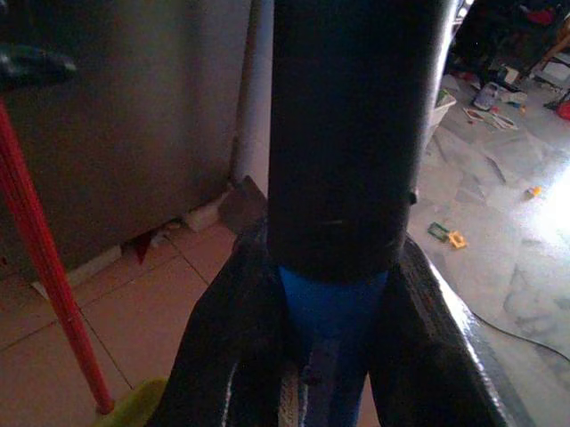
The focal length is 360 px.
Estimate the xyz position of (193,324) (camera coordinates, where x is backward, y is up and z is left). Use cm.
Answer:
(-6.2, -2.0, 1.6)

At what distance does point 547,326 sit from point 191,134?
123.8cm

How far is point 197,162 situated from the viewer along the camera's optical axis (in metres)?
0.952

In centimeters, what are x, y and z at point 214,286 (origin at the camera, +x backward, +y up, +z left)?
(-6.6, -1.4, 1.3)

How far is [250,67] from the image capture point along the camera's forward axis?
3.176 ft

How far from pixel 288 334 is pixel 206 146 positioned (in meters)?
0.913

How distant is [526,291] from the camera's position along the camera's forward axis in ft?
4.123

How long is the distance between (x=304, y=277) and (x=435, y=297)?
2.3 centimetres

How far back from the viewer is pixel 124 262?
0.979 meters

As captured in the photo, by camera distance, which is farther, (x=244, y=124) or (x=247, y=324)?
(x=244, y=124)

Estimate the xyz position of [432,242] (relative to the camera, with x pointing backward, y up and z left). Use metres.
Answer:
(-1.314, -0.123, -0.533)

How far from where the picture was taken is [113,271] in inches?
37.65

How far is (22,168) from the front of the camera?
301 mm

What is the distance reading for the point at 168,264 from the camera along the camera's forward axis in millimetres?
1005

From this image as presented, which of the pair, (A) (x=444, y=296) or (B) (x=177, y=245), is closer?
(A) (x=444, y=296)

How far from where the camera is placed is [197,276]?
1002 millimetres

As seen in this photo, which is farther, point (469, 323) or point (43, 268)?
point (43, 268)

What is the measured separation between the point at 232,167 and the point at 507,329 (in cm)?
99.2

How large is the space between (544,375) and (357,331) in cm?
129.1

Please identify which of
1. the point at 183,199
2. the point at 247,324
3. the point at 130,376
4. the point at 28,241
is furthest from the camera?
the point at 183,199

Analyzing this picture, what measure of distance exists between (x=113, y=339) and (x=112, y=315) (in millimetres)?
59

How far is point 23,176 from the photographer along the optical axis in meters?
0.304

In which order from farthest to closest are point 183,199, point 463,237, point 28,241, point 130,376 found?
point 463,237 > point 183,199 > point 130,376 > point 28,241
